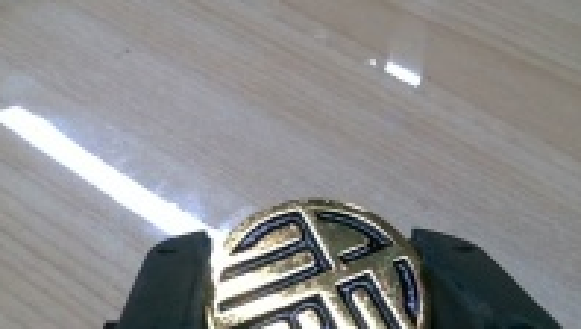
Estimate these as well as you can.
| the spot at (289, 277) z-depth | 0.08 m |
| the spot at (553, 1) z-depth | 0.17 m |
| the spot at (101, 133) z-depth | 0.14 m |
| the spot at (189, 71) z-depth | 0.15 m |
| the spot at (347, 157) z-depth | 0.14 m |
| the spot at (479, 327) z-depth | 0.07 m |
